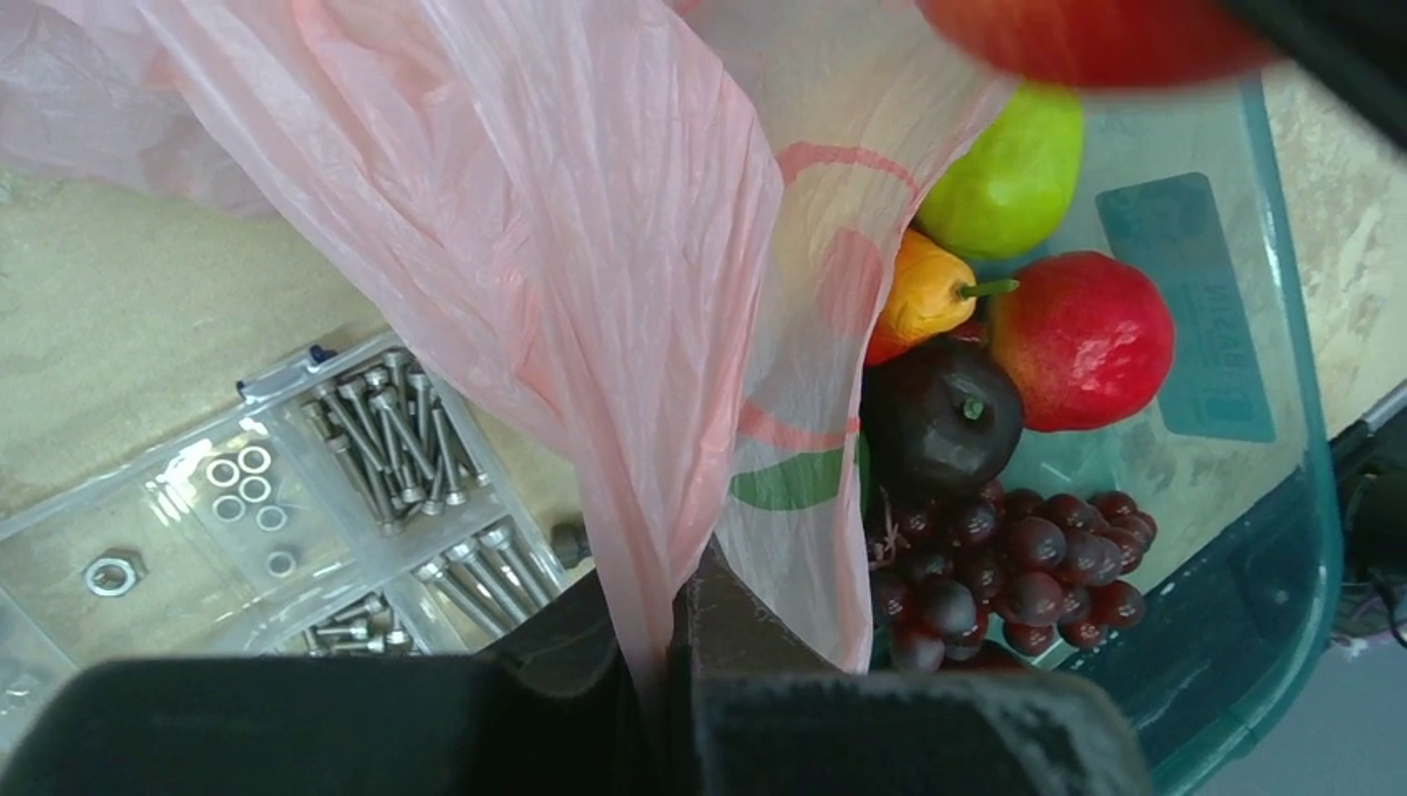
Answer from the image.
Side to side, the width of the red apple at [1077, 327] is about 6.3 cm.
